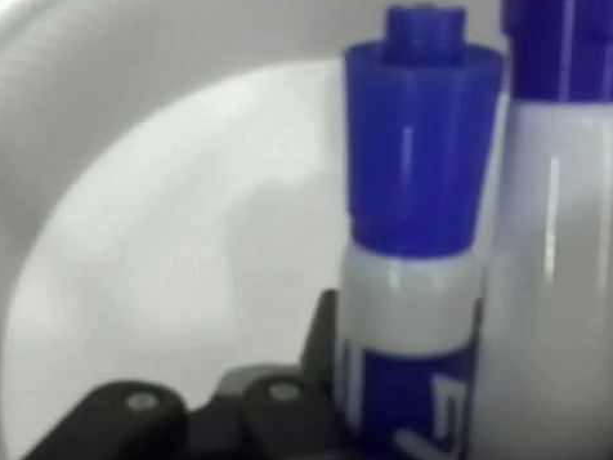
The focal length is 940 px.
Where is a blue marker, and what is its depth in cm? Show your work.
Location: (424, 79)
Edge pixels: (343, 268), (479, 281)
Apparent size = sqrt((479 - 343)**2 + (281 - 268)**2) = 137 px
Actual size ~ 1.8 cm
Depth = focal length * actual size / apparent size = 940 * 1.8 / 137 = 12.4 cm
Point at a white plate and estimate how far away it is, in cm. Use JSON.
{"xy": [81, 236], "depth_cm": 20.7}
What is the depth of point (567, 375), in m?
0.118
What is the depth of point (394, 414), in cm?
12.7
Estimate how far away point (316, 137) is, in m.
0.198
